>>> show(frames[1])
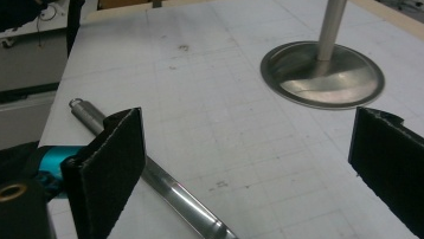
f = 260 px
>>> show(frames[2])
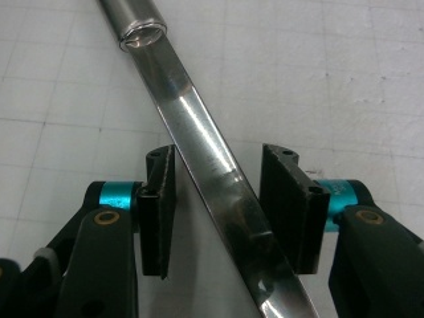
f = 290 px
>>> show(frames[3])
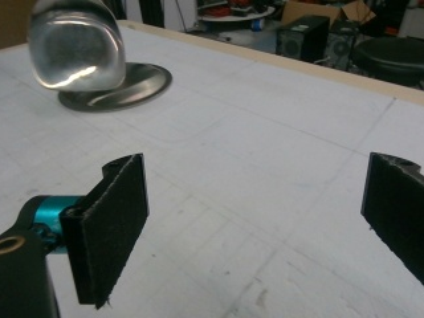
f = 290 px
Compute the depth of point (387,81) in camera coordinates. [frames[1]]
Maybe 11.6 inches.

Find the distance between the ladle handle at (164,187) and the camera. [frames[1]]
That's 7.9 inches.

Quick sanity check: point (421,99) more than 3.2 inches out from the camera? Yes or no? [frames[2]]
yes

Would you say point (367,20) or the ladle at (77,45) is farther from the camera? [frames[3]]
Point (367,20) is the more distant one.

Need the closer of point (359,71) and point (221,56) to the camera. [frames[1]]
The nearer one is point (359,71).

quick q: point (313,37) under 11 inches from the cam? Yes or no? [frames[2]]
yes

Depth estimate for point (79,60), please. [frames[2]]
Its depth is about 5.0 inches.

